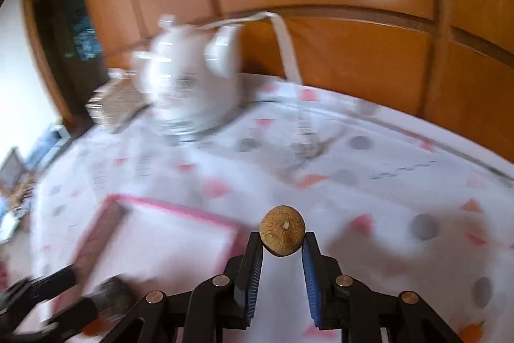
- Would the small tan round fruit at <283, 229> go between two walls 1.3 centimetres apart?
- No
